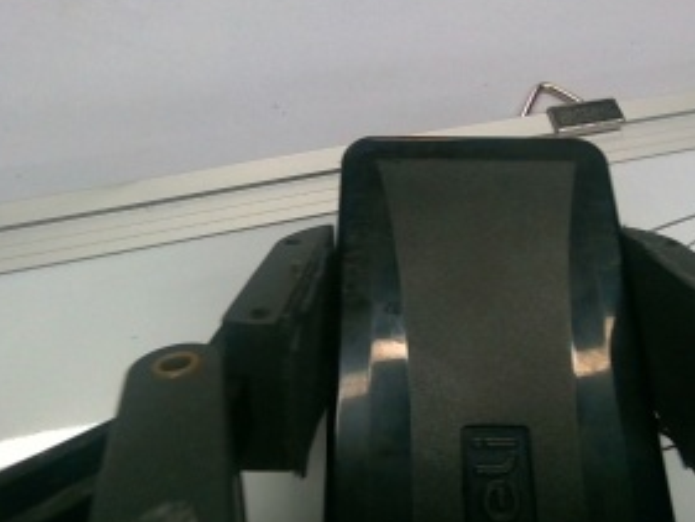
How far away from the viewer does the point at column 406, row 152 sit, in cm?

Around 9.4 centimetres.

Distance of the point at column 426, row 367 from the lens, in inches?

Around 3.0 inches.

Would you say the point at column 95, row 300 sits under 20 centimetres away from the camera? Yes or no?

Yes.

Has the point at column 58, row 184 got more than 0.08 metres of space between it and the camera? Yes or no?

Yes.

